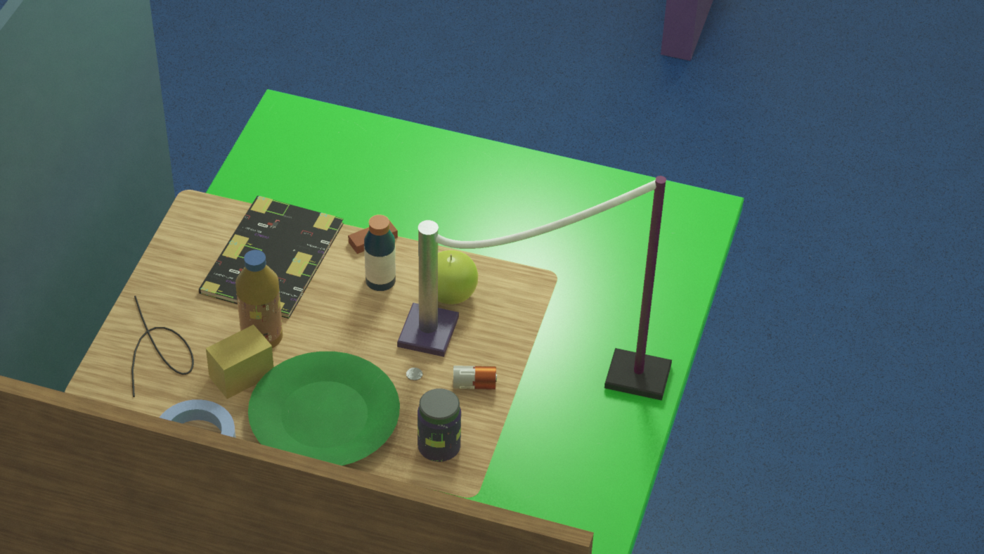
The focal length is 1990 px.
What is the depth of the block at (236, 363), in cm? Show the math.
Physical span ≈ 10.2 cm
Endpoints: (209, 377), (271, 346)
Apparent span = √((271 − 209)² + (377 − 346)²) = 69 px
Depth = focal length × physical span ÷ apparent span = 1990 × 10.2 ÷ 69 = 294.2 cm
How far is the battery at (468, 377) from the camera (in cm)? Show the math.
Physical span ≈ 6.1 cm
Endpoints: (453, 377), (496, 377)
Apparent span = 496 − 453 = 43 px
Depth = focal length × physical span ÷ apparent span = 1990 × 6.1 ÷ 43 = 282.3 cm
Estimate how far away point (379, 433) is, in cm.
277.9
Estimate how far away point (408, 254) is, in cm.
303.8
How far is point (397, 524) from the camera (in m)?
2.174
